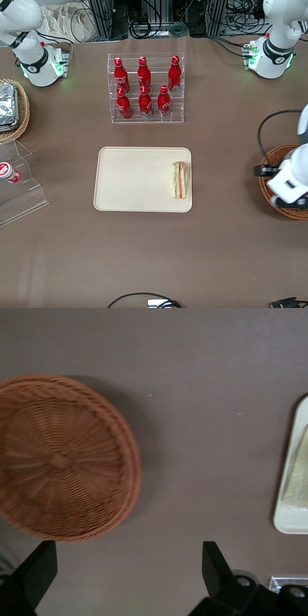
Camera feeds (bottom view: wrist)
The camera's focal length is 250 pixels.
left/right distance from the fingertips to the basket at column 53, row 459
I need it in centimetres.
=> Left: 16 cm.
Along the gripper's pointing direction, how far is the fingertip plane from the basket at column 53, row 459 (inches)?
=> 11 in.
